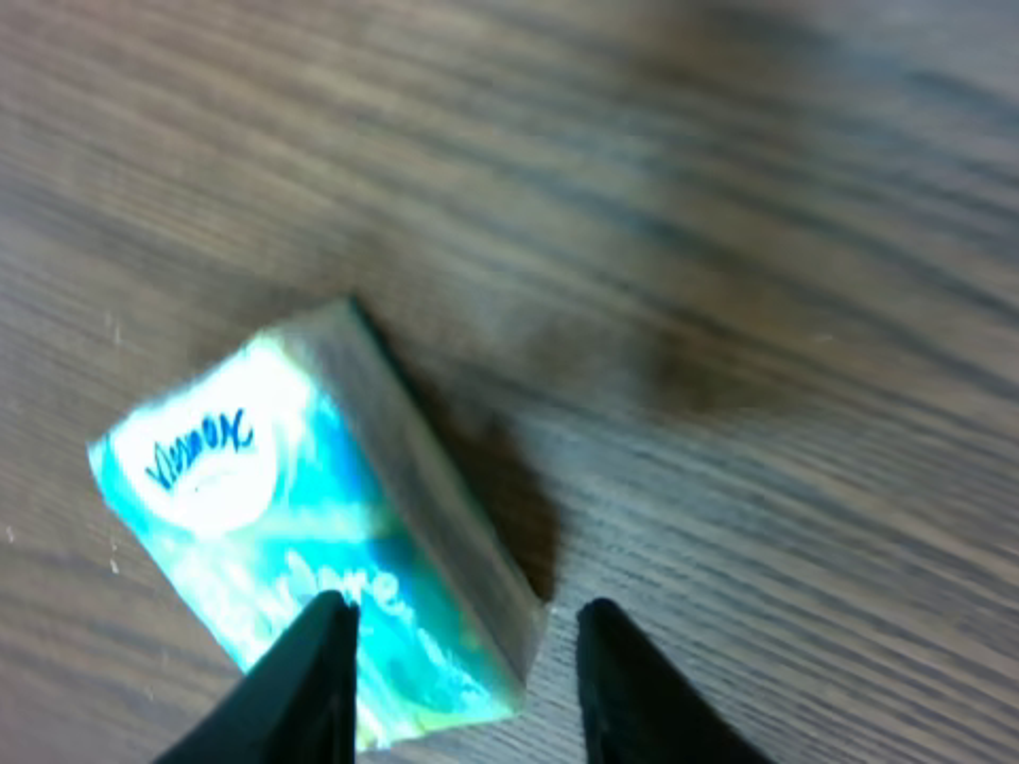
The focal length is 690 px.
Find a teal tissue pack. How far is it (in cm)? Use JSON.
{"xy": [283, 487], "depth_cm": 11.1}
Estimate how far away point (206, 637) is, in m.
0.170
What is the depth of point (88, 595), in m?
0.178
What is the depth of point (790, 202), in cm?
9.9
